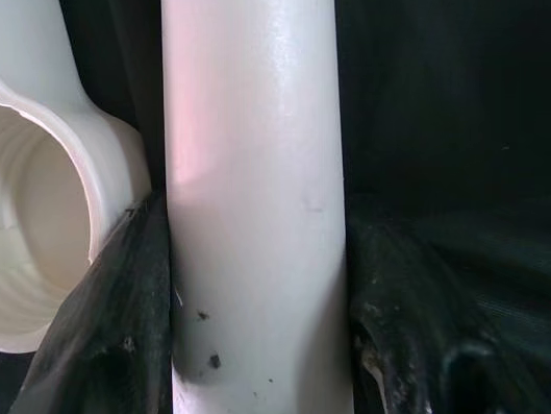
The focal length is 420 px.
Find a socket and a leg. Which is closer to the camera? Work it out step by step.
Socket: pixel (0, 216), depth: about 11.6 cm
Leg: pixel (254, 185), depth: about 7.3 cm
Depths: 7.3 < 11.6
Answer: leg
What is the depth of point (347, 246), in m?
0.08
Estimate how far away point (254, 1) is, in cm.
7.3
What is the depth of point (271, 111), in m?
0.07
